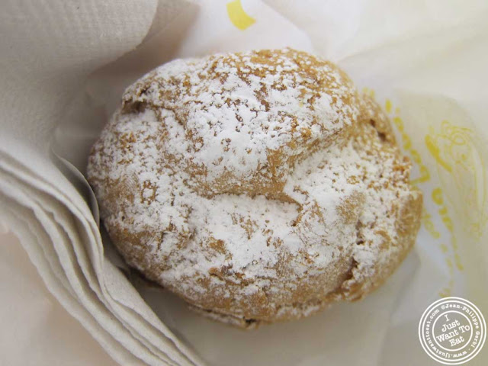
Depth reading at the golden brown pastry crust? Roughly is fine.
168 millimetres
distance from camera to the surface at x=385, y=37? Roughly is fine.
192 millimetres
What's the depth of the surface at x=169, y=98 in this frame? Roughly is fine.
177 millimetres
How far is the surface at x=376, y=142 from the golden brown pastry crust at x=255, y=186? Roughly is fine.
38 millimetres
